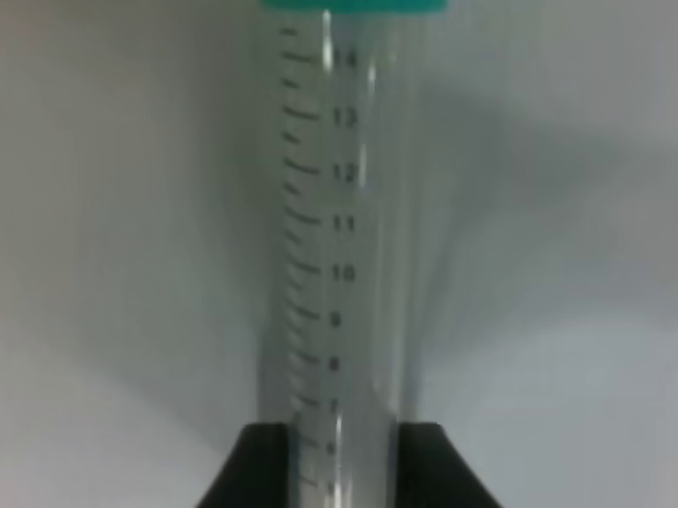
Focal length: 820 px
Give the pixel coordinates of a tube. (344, 220)
